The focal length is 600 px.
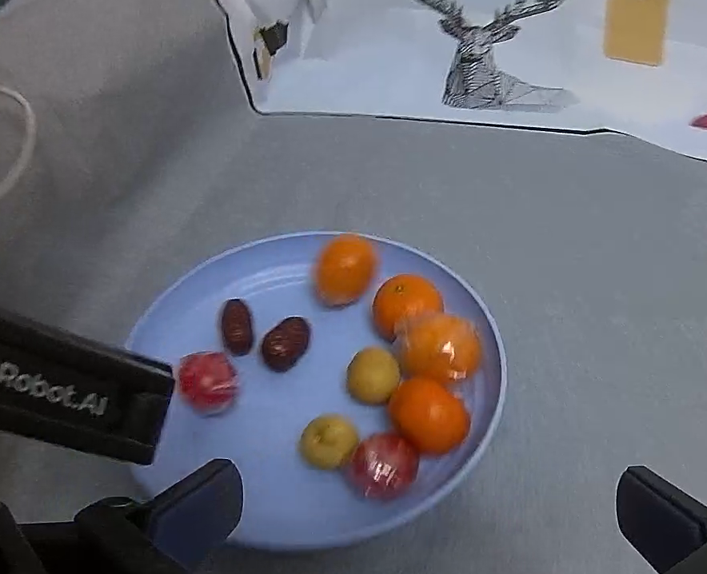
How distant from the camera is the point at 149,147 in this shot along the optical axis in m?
0.43

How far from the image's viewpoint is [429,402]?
264mm

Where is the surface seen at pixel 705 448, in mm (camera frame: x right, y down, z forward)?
(178, 81, 258)

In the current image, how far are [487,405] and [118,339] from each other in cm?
22.8

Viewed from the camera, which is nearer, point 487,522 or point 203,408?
point 487,522

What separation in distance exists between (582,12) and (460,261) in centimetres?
33.2

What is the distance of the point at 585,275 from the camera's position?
0.36m

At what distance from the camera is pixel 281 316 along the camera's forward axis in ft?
1.14

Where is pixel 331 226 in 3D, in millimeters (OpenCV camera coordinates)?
(-16, -42, 418)

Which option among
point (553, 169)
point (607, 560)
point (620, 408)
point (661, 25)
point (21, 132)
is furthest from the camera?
point (661, 25)

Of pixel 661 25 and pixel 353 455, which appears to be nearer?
pixel 353 455

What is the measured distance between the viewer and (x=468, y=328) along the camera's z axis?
0.969 ft

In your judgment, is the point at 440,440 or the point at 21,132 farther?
the point at 21,132

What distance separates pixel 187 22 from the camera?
44.2 cm

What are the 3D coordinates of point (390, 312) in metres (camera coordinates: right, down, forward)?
(0.020, 0.013, 0.321)

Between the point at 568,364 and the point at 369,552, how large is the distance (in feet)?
0.49

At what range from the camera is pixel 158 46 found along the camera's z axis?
0.42 metres

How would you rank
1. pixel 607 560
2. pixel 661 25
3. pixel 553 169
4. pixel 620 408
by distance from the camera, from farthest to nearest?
1. pixel 661 25
2. pixel 553 169
3. pixel 620 408
4. pixel 607 560

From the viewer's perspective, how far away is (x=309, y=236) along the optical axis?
36.8cm

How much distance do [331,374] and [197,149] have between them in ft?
0.85

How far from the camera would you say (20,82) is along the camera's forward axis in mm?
319

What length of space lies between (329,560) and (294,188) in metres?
0.29

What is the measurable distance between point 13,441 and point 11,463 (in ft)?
0.05
